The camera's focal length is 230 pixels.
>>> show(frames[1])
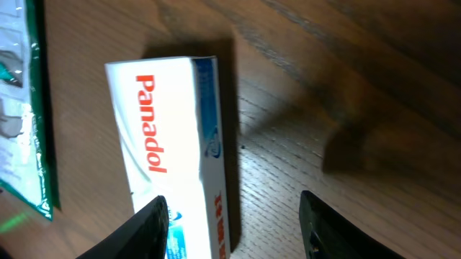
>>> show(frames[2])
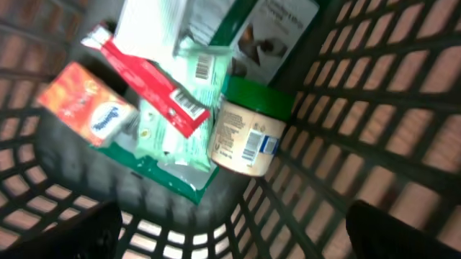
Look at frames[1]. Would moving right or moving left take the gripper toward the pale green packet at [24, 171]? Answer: Left
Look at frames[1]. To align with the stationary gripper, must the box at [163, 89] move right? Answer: Yes
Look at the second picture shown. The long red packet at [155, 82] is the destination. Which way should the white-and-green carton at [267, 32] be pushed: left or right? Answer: Left
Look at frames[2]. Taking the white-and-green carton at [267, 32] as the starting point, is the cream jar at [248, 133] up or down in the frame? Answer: Down
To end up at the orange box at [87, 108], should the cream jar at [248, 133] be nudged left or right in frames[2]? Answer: Left
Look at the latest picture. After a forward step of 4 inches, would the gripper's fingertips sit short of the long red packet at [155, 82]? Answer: Yes
